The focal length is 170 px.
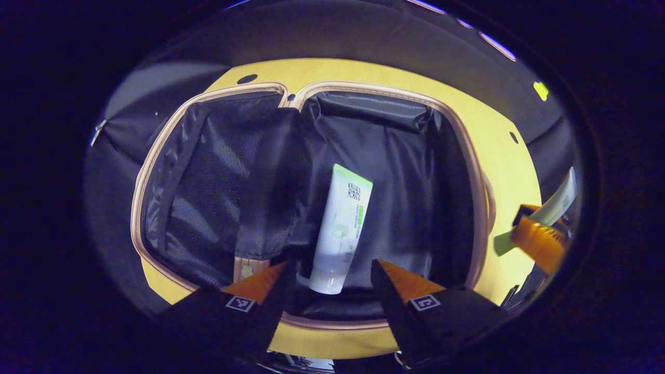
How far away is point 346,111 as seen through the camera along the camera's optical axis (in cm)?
21.5

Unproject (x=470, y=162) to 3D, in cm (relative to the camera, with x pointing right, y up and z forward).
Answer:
(17.4, 3.9, 15.3)

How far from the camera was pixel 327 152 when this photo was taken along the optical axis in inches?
8.92

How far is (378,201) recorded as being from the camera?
0.22 m

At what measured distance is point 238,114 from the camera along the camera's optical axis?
187 millimetres

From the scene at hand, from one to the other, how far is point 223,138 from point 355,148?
0.18 meters

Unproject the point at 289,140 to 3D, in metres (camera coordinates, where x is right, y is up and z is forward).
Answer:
(-0.044, 0.057, 0.158)

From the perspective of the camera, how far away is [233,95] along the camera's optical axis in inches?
7.72

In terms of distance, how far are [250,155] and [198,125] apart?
0.15 m

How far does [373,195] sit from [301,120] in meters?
0.14

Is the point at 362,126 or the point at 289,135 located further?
the point at 362,126

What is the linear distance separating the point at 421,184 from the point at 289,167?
18.9cm

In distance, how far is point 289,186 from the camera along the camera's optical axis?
0.17 meters

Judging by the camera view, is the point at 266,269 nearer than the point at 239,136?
Yes

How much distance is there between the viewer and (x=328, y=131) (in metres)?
0.23

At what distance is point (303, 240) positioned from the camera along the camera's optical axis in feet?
0.62

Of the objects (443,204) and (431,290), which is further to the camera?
(443,204)

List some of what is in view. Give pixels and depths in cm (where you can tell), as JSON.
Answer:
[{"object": "yellow wooden counter", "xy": [509, 156]}, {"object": "white tube", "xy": [340, 228]}, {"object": "suitcase", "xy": [470, 172], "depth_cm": 15.4}]
